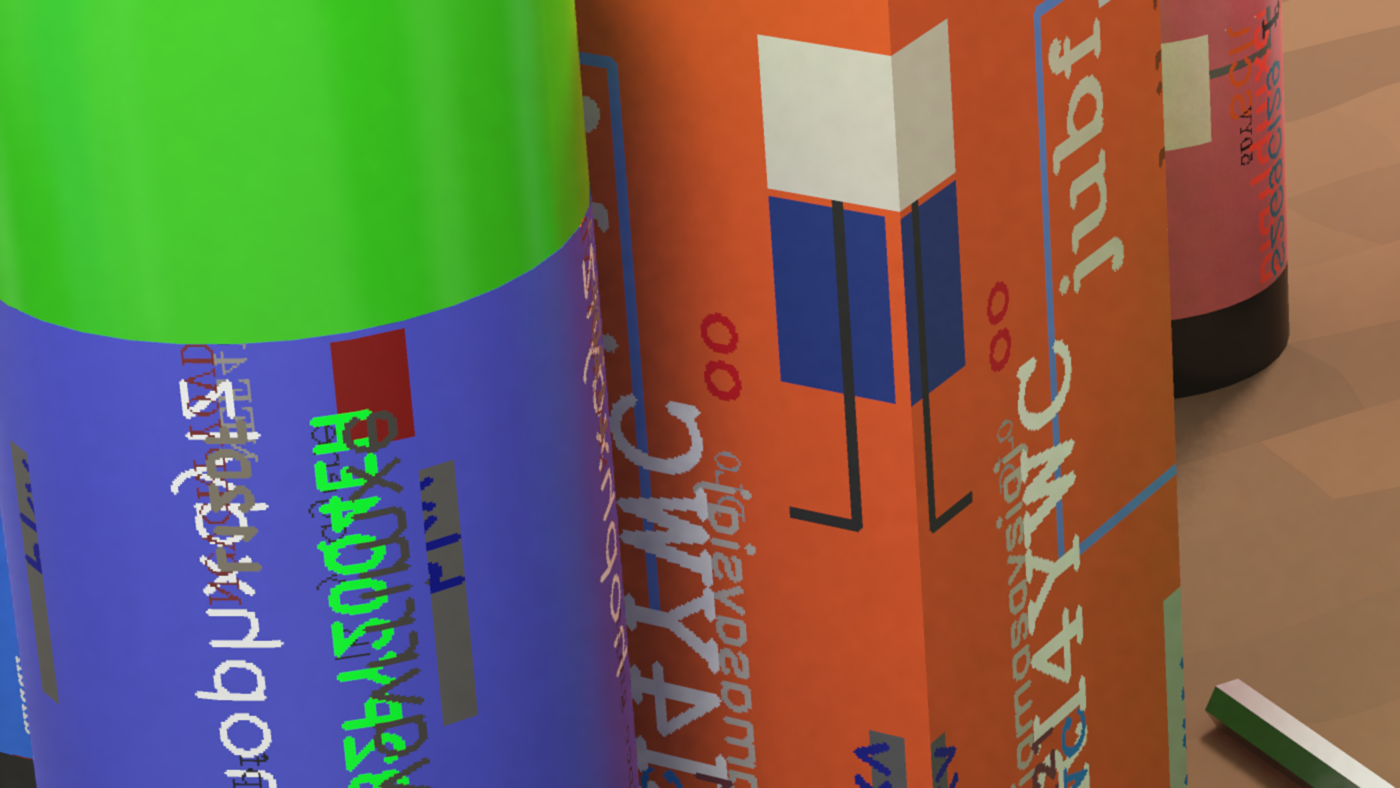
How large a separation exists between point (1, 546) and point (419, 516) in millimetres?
135

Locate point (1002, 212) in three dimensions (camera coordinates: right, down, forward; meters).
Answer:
(0.038, -0.023, 0.722)

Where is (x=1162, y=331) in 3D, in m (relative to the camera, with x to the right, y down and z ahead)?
(0.062, -0.008, 0.767)

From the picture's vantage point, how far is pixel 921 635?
0.724 meters

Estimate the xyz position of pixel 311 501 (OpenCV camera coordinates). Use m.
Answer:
(-0.046, 0.013, 0.666)

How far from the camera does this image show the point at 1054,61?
727 mm

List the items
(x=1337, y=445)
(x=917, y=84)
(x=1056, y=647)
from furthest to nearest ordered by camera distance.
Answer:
(x=1337, y=445) > (x=1056, y=647) > (x=917, y=84)

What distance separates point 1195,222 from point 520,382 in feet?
1.034

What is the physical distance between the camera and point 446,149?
656mm

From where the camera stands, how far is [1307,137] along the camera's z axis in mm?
1086

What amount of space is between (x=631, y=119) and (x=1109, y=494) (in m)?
0.092

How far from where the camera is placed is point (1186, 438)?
967 millimetres

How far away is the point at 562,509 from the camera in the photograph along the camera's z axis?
686 mm

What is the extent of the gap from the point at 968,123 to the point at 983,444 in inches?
1.74

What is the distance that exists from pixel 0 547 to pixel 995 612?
0.475ft

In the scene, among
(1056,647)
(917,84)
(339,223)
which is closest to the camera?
(339,223)

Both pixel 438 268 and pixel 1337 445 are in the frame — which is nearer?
pixel 438 268

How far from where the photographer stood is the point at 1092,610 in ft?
2.504

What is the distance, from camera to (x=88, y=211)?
2.150 feet

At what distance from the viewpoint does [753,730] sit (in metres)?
0.745

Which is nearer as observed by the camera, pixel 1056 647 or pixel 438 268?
pixel 438 268

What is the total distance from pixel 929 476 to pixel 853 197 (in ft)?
0.129
